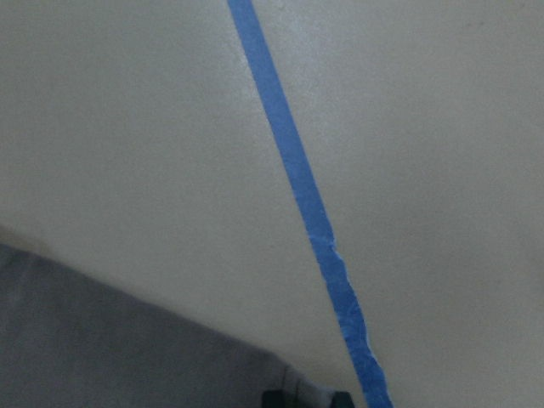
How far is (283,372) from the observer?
0.506 feet

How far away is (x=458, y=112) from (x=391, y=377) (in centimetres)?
11.1

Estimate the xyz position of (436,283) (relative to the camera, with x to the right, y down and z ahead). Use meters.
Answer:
(0.065, 0.032, 0.156)

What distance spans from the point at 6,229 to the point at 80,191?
3.6cm

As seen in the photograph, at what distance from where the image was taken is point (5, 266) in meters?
0.168

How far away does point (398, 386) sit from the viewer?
153mm

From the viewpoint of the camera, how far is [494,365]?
0.495 ft

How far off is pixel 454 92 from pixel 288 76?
0.229 ft

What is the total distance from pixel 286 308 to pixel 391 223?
55 millimetres

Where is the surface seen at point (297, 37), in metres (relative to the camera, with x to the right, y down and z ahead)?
(0.011, -0.072, 0.171)

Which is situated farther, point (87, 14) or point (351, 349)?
point (87, 14)

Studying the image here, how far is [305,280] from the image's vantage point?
160 mm

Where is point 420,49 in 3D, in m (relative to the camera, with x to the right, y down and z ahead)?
(0.063, -0.065, 0.167)

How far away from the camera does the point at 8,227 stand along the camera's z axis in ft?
0.556

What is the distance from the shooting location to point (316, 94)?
168 millimetres

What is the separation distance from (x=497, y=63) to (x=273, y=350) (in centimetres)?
15.1

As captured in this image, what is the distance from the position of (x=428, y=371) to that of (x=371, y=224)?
0.061m

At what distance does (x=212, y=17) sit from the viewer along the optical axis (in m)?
0.175

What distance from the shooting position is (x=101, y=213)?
168 mm
